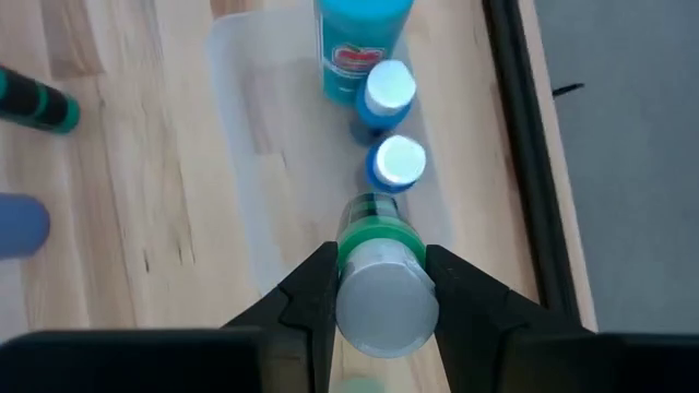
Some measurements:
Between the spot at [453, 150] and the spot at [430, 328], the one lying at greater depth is the spot at [453, 150].
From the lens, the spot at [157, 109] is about 0.28 meters away.
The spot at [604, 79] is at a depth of 1.20 meters.
